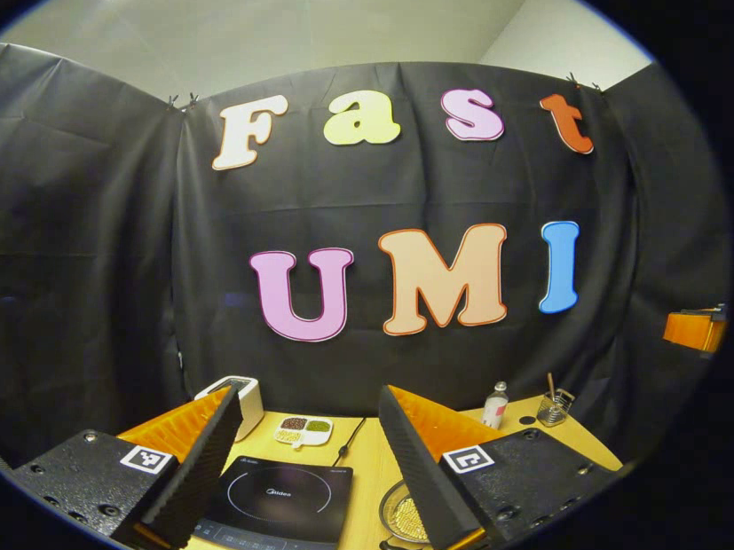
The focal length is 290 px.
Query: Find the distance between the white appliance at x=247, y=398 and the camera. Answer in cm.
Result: 68.8 centimeters.
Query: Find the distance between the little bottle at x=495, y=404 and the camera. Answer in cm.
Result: 60.1 centimeters.
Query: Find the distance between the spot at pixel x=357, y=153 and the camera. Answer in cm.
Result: 73.6 centimeters.
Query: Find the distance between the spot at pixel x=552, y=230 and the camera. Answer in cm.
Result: 69.5 centimeters.
